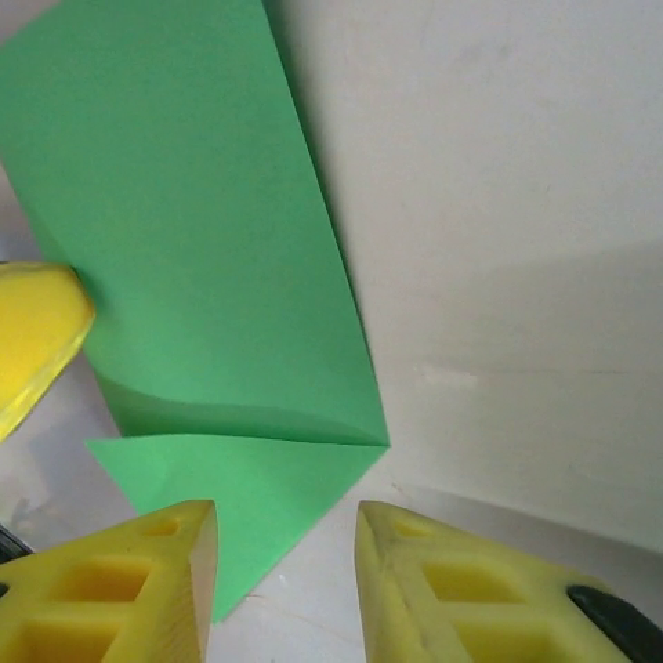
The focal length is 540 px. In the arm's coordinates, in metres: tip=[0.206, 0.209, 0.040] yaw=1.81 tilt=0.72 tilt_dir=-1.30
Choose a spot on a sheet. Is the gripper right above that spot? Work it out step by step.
Sheet: pixel (185, 249)
Going straight down, the gripper lands at: (380, 442)
Offset right in the picture ≈ -0.048 m
Offset up in the picture ≈ 0.033 m
Picture right, in the arm's axes = (cos(yaw), sin(yaw)) = (cos(1.81), sin(1.81)) = (-0.237, 0.972)
Picture up, in the arm's axes = (-sin(yaw), cos(yaw)) = (-0.972, -0.237)
Move = offset right × picture right + offset up × picture up = -0.048 × (-0.237, 0.972) + 0.033 × (-0.972, -0.237) = (-0.021, -0.054) m
New position = tip + move = (0.206, 0.209) + (-0.021, -0.054) = (0.185, 0.155) m
Length of the move = √((-0.021)² + (-0.054)²) = 0.058 m
Lined up (within 0.02 m)? 0.058 ≥ 0.02, so no
